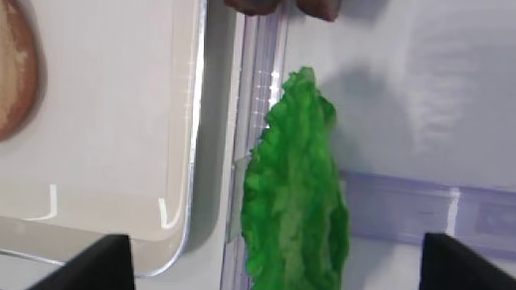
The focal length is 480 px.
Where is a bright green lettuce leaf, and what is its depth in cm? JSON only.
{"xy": [295, 217], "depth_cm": 15.4}
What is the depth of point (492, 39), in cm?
22.3
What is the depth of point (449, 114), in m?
0.231
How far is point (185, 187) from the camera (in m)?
0.258
